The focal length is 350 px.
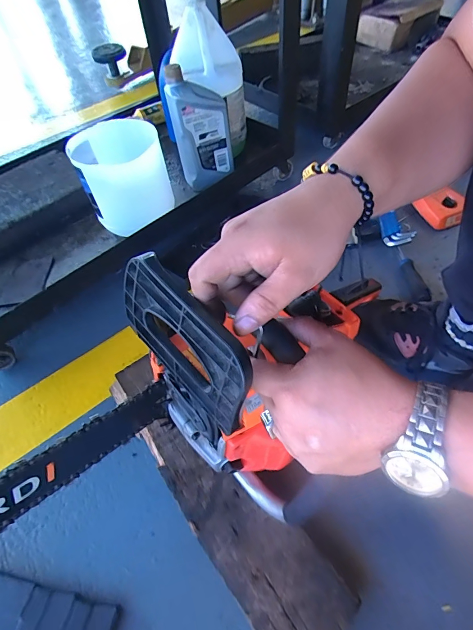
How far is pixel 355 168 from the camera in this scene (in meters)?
0.260

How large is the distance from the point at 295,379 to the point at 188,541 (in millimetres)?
343

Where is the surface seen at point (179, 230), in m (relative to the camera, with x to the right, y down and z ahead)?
(-0.112, -0.167, 0.703)

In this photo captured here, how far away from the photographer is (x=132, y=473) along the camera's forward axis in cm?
50.7

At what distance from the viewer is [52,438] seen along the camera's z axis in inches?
21.14

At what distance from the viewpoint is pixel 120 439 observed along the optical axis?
17.40 inches

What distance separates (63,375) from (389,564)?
546 millimetres

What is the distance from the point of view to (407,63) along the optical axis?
1120 mm

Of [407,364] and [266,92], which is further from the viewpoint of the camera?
[266,92]

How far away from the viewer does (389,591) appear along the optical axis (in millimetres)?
415

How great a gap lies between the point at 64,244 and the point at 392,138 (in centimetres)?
62.6

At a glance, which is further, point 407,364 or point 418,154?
point 407,364

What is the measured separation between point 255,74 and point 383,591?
1181 millimetres

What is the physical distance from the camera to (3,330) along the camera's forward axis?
1.860ft

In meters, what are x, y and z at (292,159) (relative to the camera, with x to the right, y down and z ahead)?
(0.135, -0.377, 0.863)

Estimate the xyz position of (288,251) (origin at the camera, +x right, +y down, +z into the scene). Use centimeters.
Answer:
(3.5, -4.2, 23.6)

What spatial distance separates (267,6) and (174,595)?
2067 mm

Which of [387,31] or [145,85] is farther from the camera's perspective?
[145,85]

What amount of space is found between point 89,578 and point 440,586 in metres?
0.415

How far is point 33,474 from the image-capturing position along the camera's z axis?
36.1 cm

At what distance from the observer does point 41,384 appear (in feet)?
1.942

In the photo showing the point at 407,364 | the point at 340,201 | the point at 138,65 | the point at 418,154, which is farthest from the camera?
the point at 138,65

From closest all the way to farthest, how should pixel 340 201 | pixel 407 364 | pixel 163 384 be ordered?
pixel 340 201
pixel 163 384
pixel 407 364
